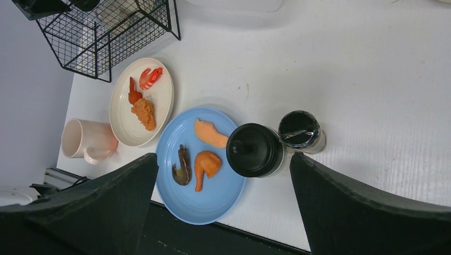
<question>what sideways move puts the gripper in line with the black-lidded jar seen at (254, 149)? [cm] No need to be exact. Digits only. Use signs: + is right.</question>
<answer>3</answer>
<question>whats the distance to the cream plate seen at (132, 135) from the gripper fingers
[cm] No need to be exact. Digits only.</question>
<answer>43</answer>
<question>Fingertips to the cup seen at (88, 139): how far? [cm] No need to be exact. Digits only.</question>
<answer>45</answer>
<question>Gripper needs to go left or right to reach the blue plate seen at (201, 207)?</question>
<answer>left</answer>
<question>Does the TCP fall short of the blue plate seen at (201, 207) after 3.8 centimetres along its heading?</question>
<answer>yes</answer>
<question>Would the hand remain short of the black-lidded jar seen at (254, 149) following a 3 centimetres forward move along its axis?</question>
<answer>yes</answer>
